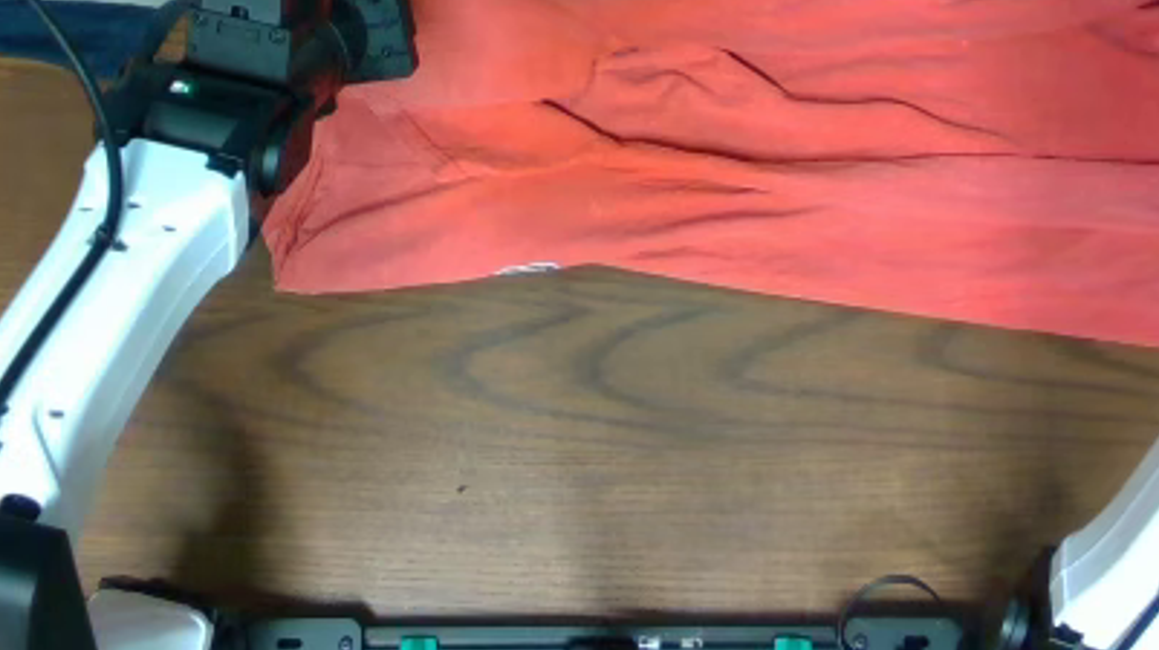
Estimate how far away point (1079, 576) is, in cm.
66.9
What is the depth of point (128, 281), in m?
0.50
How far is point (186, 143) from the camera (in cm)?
55.6
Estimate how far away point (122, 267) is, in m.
0.50
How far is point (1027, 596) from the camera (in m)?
0.73
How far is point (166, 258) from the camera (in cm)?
51.5
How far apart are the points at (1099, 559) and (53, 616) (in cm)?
50.0
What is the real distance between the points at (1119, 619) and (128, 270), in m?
0.50
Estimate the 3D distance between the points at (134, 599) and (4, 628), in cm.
29.0
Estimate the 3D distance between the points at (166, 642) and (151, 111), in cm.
26.6
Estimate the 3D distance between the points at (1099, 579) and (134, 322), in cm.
48.0
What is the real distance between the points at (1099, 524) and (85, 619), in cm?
49.7
